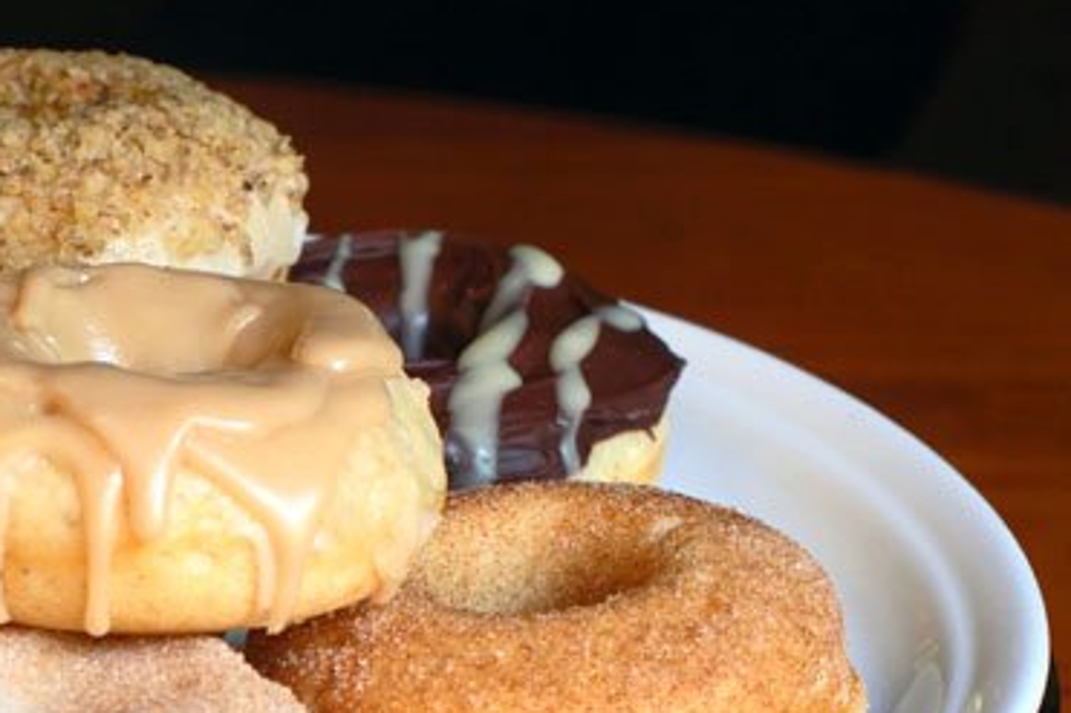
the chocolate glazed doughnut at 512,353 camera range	643 mm
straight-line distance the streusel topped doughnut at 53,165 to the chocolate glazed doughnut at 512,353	86 mm
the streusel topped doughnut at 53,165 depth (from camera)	595 mm
